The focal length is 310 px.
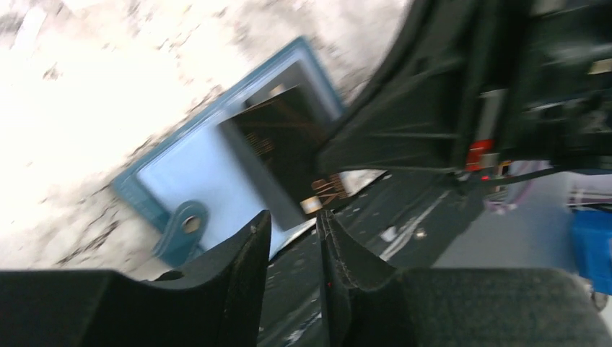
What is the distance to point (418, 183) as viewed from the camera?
0.319 m

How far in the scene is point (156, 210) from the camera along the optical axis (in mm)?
171

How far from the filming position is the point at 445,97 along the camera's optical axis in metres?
0.164

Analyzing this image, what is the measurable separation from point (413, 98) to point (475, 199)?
0.910 ft

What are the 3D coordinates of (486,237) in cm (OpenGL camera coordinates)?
(23.3, -7.9, -40.8)

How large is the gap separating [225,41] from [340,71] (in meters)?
0.096

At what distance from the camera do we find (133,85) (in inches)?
6.52

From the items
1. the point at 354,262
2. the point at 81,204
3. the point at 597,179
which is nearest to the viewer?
the point at 354,262

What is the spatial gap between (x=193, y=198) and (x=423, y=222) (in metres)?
0.235

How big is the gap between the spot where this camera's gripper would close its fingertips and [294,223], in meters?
0.066

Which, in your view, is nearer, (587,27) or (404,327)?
(404,327)

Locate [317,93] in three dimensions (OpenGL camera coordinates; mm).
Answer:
(6, 60, -223)

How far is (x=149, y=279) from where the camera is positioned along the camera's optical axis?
0.174 metres

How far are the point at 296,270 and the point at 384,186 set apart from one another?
0.373 feet

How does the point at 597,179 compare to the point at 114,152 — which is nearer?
the point at 114,152

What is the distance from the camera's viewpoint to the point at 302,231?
23.8cm

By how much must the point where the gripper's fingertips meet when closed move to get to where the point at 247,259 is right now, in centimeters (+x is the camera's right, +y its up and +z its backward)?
(-1.0, -0.5, 5.9)

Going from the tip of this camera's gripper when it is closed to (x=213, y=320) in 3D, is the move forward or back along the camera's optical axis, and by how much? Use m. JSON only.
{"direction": "back", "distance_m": 0.092}

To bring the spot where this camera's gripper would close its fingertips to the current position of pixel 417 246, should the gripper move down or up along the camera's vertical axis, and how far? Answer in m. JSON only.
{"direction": "down", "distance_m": 0.051}

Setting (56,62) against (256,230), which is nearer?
(256,230)

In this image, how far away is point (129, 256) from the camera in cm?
16.8

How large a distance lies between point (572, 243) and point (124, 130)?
797 mm

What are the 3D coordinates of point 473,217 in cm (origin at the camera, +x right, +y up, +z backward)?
(20.2, -5.0, -38.3)

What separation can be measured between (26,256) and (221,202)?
94 millimetres

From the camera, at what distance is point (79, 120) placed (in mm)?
153

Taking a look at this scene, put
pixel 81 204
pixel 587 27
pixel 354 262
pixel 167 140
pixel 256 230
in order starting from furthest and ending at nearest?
pixel 167 140
pixel 81 204
pixel 587 27
pixel 256 230
pixel 354 262

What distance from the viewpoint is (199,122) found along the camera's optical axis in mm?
182
